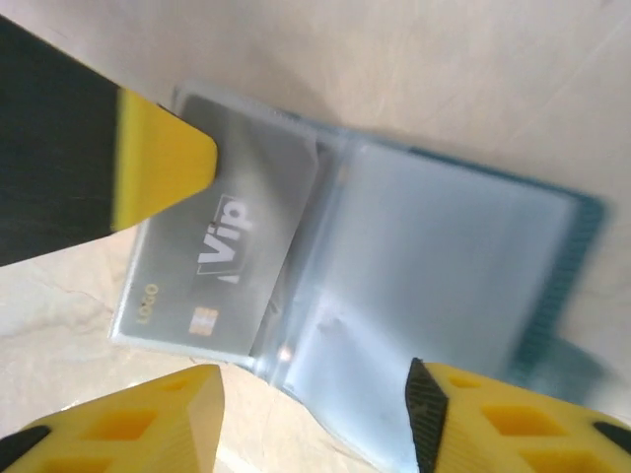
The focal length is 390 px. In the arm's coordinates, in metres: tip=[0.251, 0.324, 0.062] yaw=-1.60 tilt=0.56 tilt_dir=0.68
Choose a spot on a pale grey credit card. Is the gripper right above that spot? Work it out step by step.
Pale grey credit card: at (222, 261)
Going straight down, the gripper lands at: (363, 335)
Gap right in the image ≈ -0.049 m
Gap up in the image ≈ 0.025 m
Image right, in the arm's axes = (cos(yaw), sin(yaw)) = (cos(-1.60), sin(-1.60)) = (-0.029, -1.000)
Image up, in the arm's axes = (-sin(yaw), cos(yaw)) = (1.000, -0.029)
Move = gap right × image right + gap up × image up = -0.049 × (-0.029, -1.000) + 0.025 × (1.000, -0.029) = (0.026, 0.048) m
New position = tip + move = (0.251, 0.324) + (0.026, 0.048) = (0.277, 0.372) m
Length of the move = √(0.026² + 0.048²) = 0.055 m
Lined up (within 0.02 m)? 0.055 ≥ 0.02, so no
